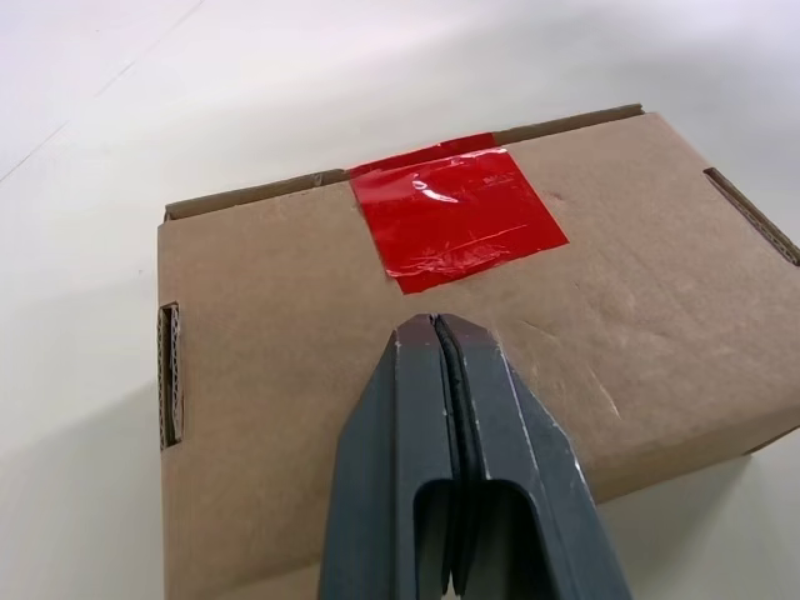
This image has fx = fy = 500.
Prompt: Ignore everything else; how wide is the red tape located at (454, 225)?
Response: 43 millimetres

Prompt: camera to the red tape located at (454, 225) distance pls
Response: 122 millimetres

